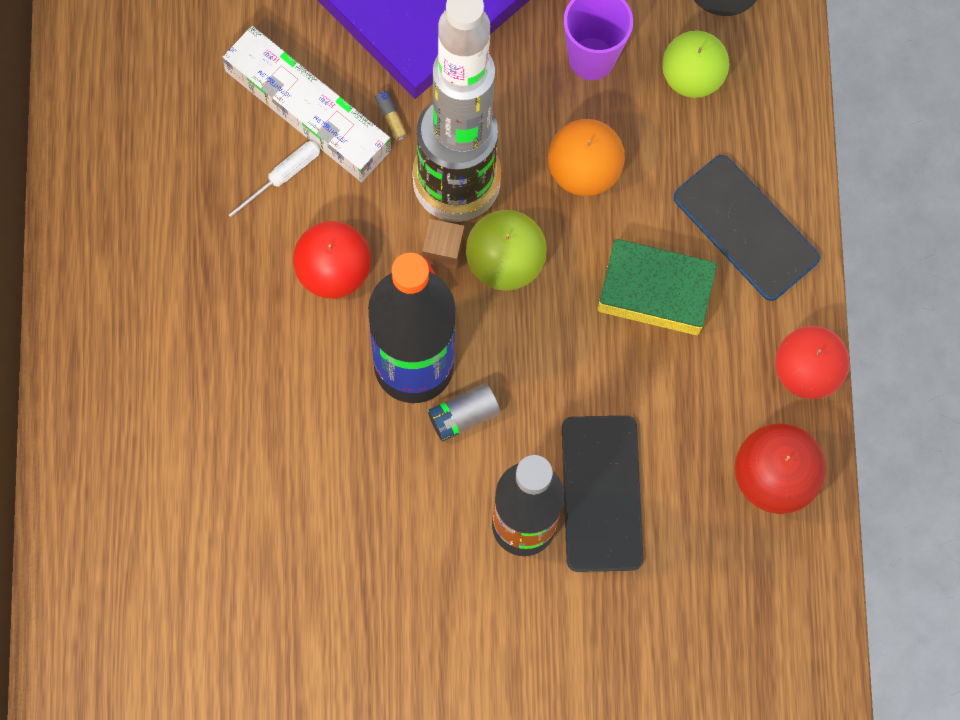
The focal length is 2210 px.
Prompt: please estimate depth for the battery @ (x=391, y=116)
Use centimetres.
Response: 216 cm

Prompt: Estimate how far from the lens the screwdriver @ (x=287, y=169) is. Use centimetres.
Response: 214 cm

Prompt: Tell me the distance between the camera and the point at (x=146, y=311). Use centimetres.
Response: 211 cm

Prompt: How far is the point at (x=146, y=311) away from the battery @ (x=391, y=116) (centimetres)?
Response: 30 cm

